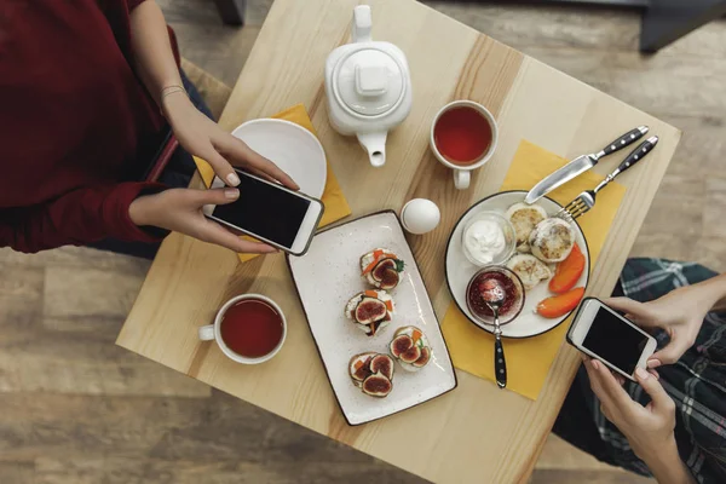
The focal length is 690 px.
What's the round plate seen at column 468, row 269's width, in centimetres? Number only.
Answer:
20.4
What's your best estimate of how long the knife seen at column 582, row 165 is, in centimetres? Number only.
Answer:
20.1
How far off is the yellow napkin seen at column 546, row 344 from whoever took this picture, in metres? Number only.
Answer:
0.975
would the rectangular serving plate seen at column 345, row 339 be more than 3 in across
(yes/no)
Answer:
yes
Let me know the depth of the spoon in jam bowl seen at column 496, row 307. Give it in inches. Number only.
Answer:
37.1
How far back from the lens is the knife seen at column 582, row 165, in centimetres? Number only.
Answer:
97.0
